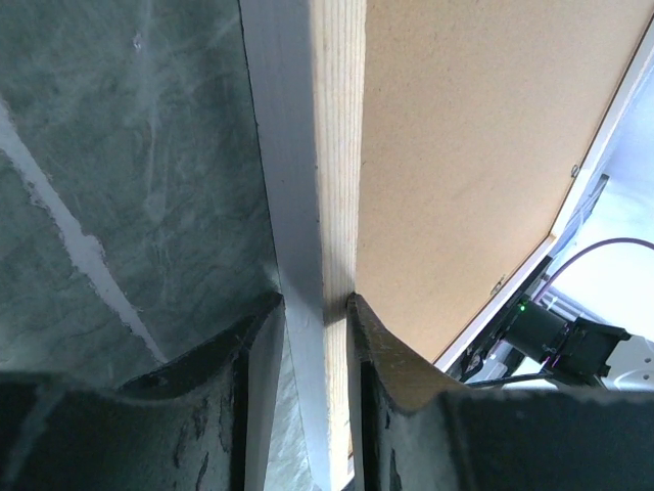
- left/right shift for the brown board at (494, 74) (cm): 7 to the right
- forward reach from the fingertips to the brown board (cm): 8
